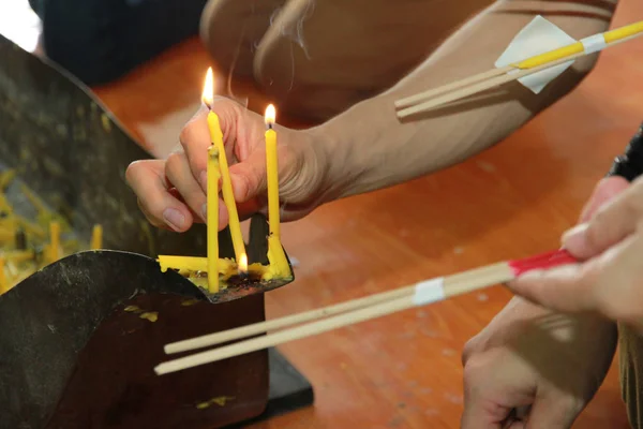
[request] Between the point at column 424, row 18 and the bundle of incense sticks seen at column 357, row 311, what's the distance? Report lengths in cm. A rough figure will do. Leave out the unit.
[reply] 57
[request] Between the lit yellow candle seen at column 223, row 169 and the yellow candle stub seen at column 272, row 203, what's the distance? Report lengths in cm. A rough figure will do. Leave out the unit.
[reply] 5
[request] Between the point at column 75, row 115 and the point at column 255, row 308, what's the distance? Report lengths in cm. A rough figure will do. Leave out the unit.
[reply] 38
[request] What margin of depth does the lit yellow candle seen at column 223, row 169 have over the bundle of incense sticks seen at column 357, row 311? Report lengths in cm. A rough figure will do. Leave out the unit.
[reply] 12
[request] Tell me if the yellow candle stub seen at column 272, row 203 is nearer to the camera than 200 centimeters.
[reply] Yep.
[request] depth of the point at column 424, row 18
Report lengths in cm. A rough figure will do. Leave out the unit.
[reply] 118
